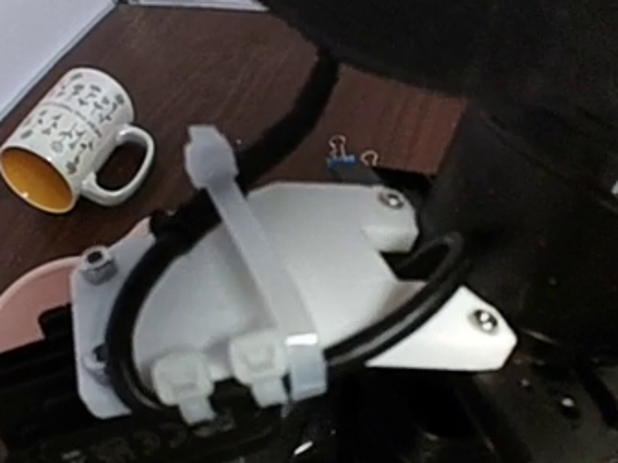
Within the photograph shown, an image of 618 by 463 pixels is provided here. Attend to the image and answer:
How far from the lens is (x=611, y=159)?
9.4 centimetres

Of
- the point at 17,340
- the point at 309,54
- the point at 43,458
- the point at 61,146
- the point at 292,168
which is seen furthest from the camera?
the point at 309,54

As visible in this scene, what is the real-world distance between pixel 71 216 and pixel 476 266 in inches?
20.16

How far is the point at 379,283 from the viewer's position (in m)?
0.11

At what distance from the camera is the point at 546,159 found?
0.10 metres

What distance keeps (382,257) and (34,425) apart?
0.07 metres

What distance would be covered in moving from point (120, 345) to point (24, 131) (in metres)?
0.48

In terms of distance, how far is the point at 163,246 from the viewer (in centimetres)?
10.0

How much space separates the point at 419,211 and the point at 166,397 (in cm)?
6.9

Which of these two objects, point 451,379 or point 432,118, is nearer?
point 451,379

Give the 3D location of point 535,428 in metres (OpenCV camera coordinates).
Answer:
(0.039, 0.033, 0.096)

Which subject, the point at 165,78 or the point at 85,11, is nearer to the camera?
the point at 165,78

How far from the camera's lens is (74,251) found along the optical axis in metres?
0.53

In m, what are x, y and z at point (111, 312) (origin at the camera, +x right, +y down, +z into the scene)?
(-0.032, 0.013, 0.096)

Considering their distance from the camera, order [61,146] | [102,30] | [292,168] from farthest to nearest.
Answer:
[102,30] > [292,168] > [61,146]

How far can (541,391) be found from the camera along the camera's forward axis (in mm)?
105

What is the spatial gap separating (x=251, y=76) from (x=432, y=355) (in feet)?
2.00

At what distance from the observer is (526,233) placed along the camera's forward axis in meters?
0.11

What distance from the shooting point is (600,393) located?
4.35 inches

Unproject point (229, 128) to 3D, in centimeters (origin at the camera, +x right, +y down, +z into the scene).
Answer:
(-7.9, -10.4, 61.3)

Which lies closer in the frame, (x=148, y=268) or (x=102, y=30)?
(x=148, y=268)

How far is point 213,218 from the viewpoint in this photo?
0.341 ft

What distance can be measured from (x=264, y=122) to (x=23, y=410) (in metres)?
0.53
